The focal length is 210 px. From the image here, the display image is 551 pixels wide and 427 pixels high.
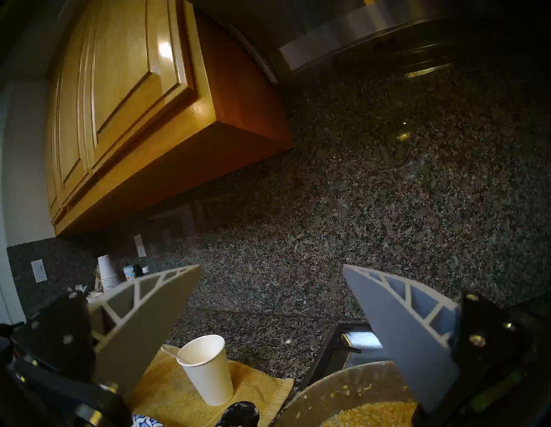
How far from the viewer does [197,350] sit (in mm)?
368

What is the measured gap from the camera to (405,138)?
1.311ft

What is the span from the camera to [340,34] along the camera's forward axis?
0.370 m

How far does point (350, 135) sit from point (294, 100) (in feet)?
0.543

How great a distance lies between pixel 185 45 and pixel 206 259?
633 mm

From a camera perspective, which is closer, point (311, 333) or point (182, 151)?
point (182, 151)

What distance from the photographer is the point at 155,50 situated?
0.973ft

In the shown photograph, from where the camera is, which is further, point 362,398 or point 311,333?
point 311,333

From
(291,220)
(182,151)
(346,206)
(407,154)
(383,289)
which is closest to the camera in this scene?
(383,289)

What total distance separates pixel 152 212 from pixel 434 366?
0.990m

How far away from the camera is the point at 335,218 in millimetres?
495

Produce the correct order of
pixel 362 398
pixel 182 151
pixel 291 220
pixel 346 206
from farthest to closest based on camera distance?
pixel 291 220 → pixel 346 206 → pixel 182 151 → pixel 362 398

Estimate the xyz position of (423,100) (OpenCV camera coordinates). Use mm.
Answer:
(306, -225, 370)

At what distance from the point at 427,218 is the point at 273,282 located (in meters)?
0.426

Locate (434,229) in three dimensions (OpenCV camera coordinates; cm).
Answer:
(33.7, 3.7, 39.5)

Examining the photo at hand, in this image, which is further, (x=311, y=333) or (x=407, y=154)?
(x=311, y=333)

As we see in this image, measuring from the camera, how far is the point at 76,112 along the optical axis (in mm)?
516

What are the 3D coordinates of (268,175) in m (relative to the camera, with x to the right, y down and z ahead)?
(-0.010, -0.099, 0.568)

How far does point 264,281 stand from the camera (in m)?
0.624

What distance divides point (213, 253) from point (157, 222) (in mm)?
330

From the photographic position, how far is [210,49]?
296mm

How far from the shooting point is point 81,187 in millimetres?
541

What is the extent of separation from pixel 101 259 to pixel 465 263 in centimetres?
135.9
